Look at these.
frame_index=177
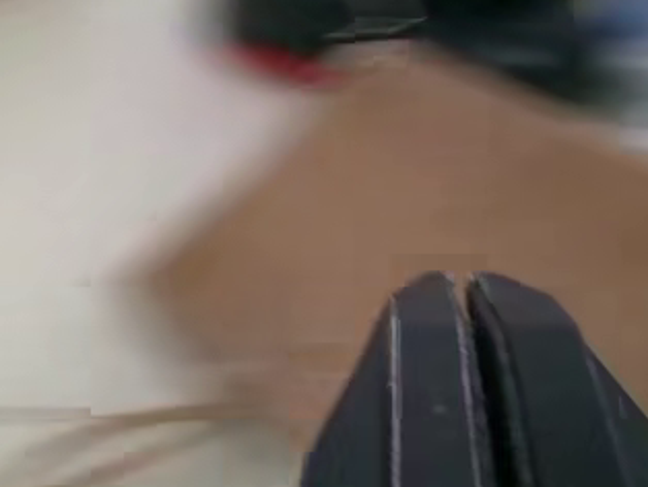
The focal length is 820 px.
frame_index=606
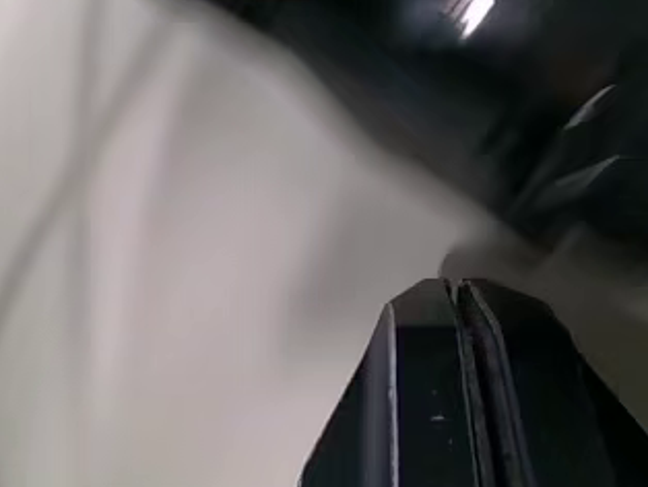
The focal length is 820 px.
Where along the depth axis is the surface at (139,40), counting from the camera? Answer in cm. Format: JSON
{"estimate_cm": 14.8}
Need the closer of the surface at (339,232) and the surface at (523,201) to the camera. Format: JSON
{"estimate": "surface at (523,201)"}
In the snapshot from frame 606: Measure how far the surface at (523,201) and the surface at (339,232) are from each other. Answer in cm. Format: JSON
{"estimate_cm": 4.0}
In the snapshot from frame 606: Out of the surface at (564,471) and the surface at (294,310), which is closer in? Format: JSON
{"estimate": "surface at (564,471)"}
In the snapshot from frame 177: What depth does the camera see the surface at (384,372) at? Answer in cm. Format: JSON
{"estimate_cm": 7.6}
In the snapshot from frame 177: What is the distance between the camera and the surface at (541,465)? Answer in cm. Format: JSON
{"estimate_cm": 6.3}
